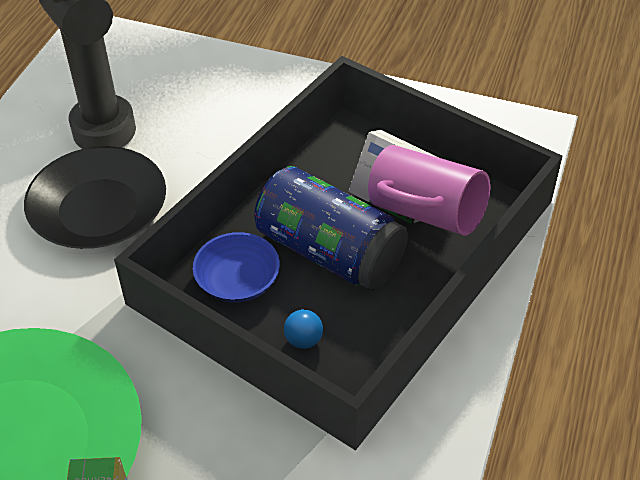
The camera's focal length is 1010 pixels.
The direct distance between the jar at (x=330, y=227) and the ball at (x=303, y=329) works out to 112mm.
The bowl at (x=236, y=267) and the spot at (x=399, y=49) sit about 1653mm from each other.
The segment joining the mug at (x=429, y=189) and the spot at (x=248, y=343) has a length of 244mm.
The picture puts the jar at (x=330, y=227) at a depth of 1043mm.
distance from the spot at (x=415, y=247) to the spot at (x=185, y=99) is roughly 378mm
The estimated depth of the bowl at (x=236, y=267) from the camera is 1100mm.
Between the spot at (x=390, y=70) and the ball at (x=303, y=329), the one more in the foreground is the ball at (x=303, y=329).
